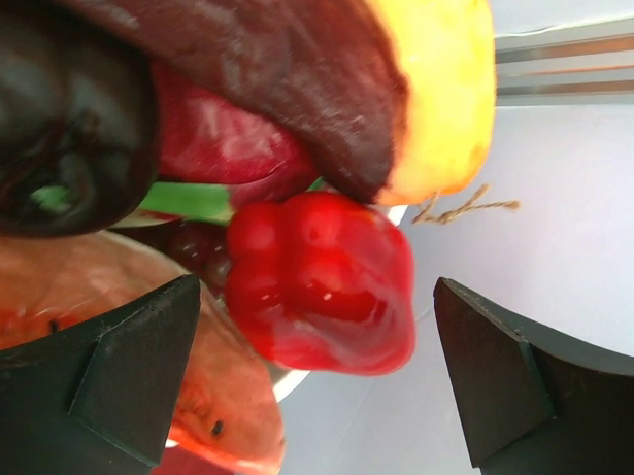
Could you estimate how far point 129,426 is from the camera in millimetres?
96

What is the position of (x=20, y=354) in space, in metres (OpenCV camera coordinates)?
(-0.054, 0.021, 0.074)

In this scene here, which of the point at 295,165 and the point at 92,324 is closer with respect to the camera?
the point at 92,324

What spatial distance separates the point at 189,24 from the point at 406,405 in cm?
19.8

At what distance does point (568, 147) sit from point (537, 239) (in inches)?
2.10

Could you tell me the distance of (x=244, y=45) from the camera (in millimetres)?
107

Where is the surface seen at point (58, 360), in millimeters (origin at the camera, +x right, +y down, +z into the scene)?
(-46, 22, 71)

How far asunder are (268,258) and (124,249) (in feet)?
0.214

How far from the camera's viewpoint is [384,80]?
124 millimetres

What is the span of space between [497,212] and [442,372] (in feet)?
0.298

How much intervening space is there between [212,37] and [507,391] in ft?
0.365

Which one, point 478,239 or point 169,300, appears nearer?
point 169,300

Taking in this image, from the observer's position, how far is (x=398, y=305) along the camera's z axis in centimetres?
15.0

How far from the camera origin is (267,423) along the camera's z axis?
0.507 feet

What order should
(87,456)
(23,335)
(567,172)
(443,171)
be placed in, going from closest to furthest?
(87,456) < (23,335) < (443,171) < (567,172)

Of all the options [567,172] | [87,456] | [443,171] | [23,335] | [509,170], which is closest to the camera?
[87,456]

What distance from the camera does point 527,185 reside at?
21.5cm

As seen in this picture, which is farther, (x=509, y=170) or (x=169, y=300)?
(x=509, y=170)

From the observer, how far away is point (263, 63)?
0.112m

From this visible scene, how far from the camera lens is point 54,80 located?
8.8 centimetres

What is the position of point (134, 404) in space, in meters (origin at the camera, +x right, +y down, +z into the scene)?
(-0.045, 0.041, 0.099)

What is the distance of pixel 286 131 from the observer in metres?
0.148
